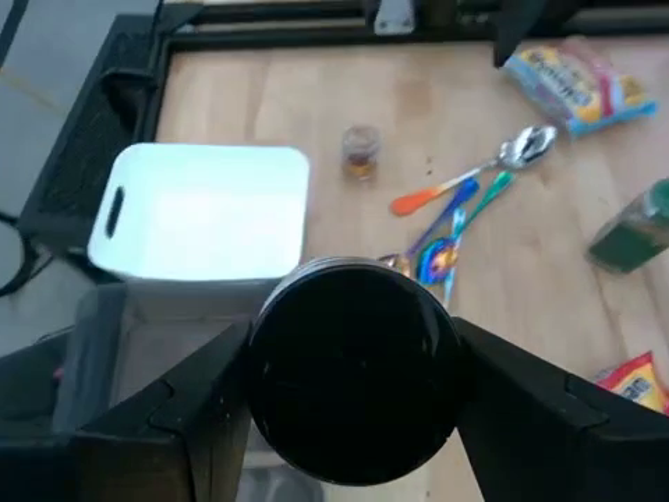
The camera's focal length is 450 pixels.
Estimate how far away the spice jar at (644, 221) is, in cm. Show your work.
True size ≈ 4.7 cm
Edges: (630, 204), (665, 247)
Size in pixels = √((665 − 630)² + (247 − 204)²) = 55 px
Depth = focal length × true size ÷ size in pixels = 450 × 4.7 ÷ 55 = 38.5 cm
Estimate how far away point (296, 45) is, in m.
0.610
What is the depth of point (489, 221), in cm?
48.8
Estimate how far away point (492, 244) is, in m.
0.476
